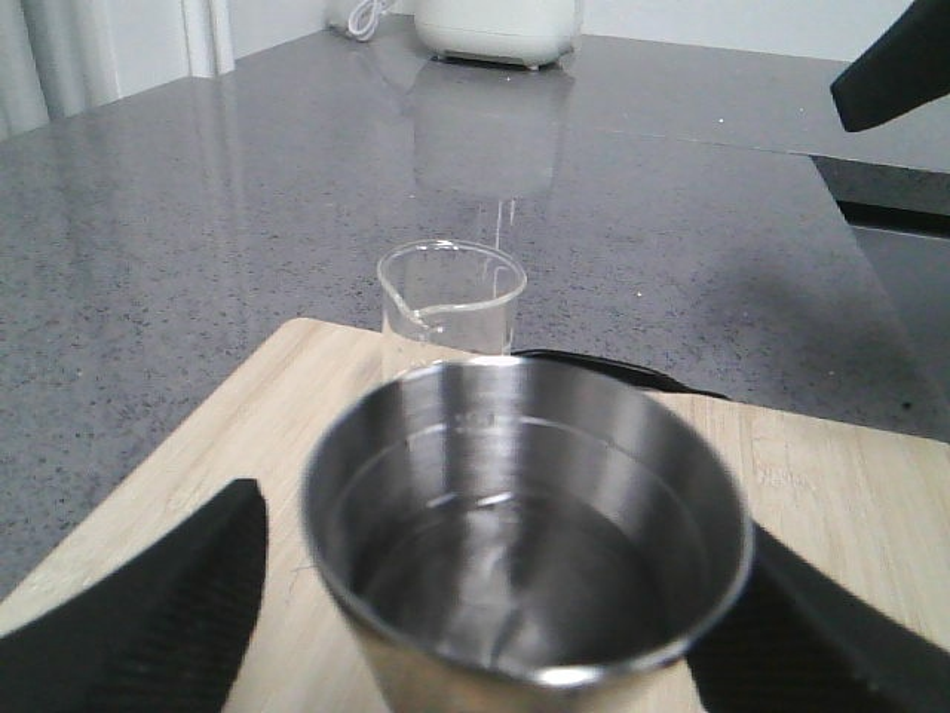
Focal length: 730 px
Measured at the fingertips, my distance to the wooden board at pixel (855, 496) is one hundred ninety millimetres.
